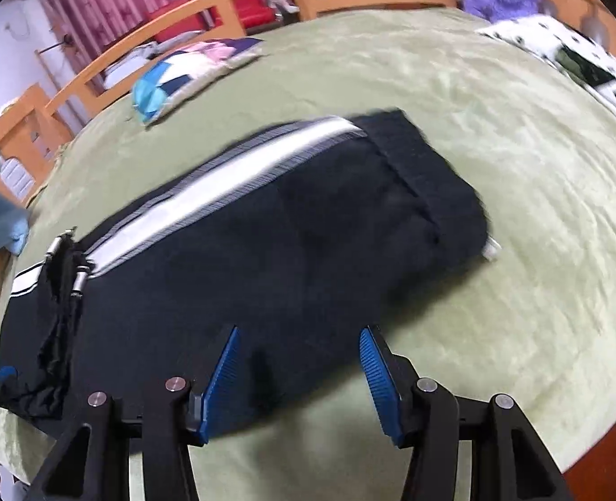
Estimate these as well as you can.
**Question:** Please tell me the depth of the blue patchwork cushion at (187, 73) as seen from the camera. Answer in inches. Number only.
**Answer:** 19.4

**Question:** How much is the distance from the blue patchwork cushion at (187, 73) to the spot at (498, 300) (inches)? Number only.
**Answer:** 27.0

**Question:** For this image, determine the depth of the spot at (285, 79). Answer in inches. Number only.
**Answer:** 17.9

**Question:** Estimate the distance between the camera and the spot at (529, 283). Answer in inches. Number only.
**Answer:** 6.1

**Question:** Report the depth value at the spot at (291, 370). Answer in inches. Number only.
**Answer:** 5.5

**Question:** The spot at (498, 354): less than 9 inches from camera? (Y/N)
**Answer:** Y

